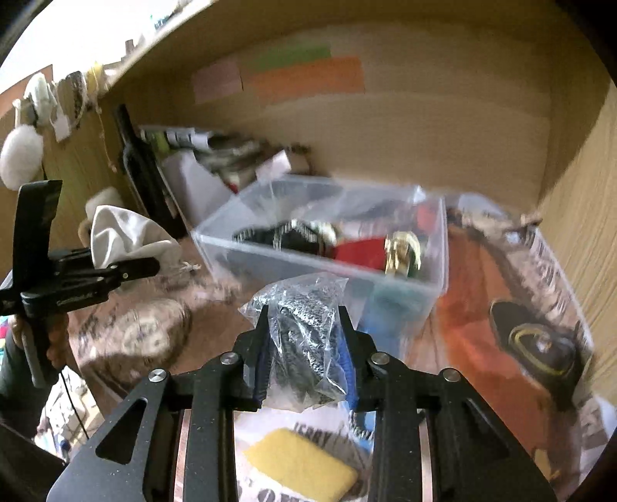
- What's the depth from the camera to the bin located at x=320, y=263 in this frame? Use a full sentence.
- Seen from the camera, the bin located at x=320, y=263 lies at a depth of 18.8 centimetres.
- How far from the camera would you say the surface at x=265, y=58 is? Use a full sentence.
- From the lens, the surface at x=265, y=58 is about 31.9 centimetres away.
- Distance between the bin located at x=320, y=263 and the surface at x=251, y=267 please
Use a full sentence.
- The bin located at x=320, y=263 and the surface at x=251, y=267 sit about 8.3 centimetres from each other.
